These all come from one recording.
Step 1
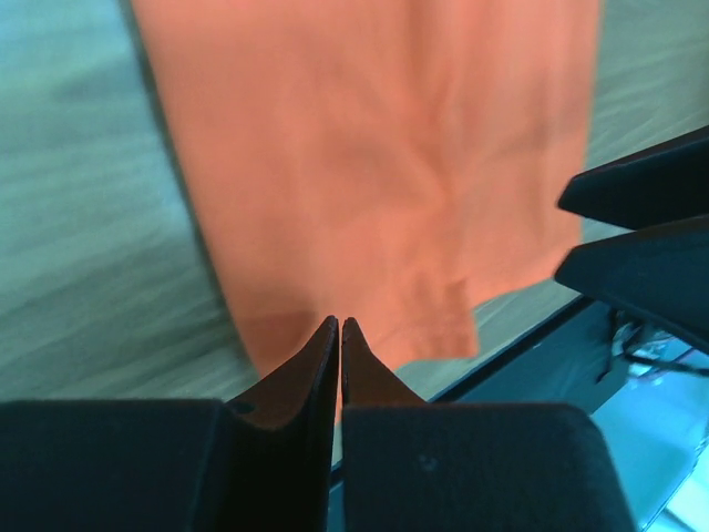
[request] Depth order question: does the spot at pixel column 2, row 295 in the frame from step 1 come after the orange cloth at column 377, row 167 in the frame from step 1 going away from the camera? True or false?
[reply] False.
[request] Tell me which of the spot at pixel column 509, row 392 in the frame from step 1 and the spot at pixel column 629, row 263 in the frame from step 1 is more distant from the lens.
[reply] That would be the spot at pixel column 509, row 392 in the frame from step 1.
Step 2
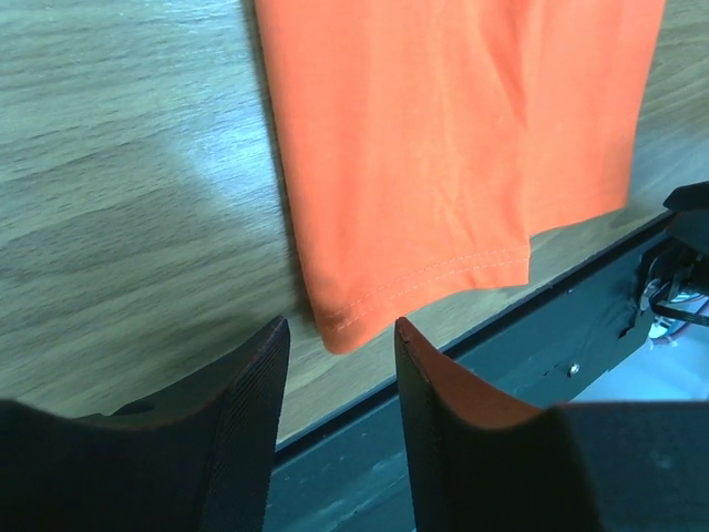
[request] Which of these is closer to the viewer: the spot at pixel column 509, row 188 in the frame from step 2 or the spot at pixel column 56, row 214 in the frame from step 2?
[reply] It looks like the spot at pixel column 56, row 214 in the frame from step 2 is nearer.
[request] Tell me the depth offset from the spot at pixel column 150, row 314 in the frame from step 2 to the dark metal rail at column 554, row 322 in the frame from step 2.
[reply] That's about 6.4 inches.
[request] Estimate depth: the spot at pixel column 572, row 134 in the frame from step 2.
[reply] I'd estimate 8.4 inches.
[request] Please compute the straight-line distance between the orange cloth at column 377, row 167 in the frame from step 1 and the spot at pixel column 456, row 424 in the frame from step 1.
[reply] Roughly 5.8 inches.
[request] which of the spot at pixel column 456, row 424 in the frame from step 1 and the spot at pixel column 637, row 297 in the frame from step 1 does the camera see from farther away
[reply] The spot at pixel column 637, row 297 in the frame from step 1 is further.
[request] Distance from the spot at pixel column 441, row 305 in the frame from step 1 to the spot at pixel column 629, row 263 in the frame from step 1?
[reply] Just about 4.0 inches.
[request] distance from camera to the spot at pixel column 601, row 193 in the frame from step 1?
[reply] Roughly 5.6 inches.
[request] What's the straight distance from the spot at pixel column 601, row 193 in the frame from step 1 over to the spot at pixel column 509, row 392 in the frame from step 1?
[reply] Close to 7.3 inches.
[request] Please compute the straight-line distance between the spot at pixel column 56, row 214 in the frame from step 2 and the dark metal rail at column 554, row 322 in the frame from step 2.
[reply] I'd say 11.1 inches.
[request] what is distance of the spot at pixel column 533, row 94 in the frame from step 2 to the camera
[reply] Its depth is about 6.7 inches.
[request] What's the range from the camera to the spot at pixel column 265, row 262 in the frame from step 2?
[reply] Maybe 5.7 inches.
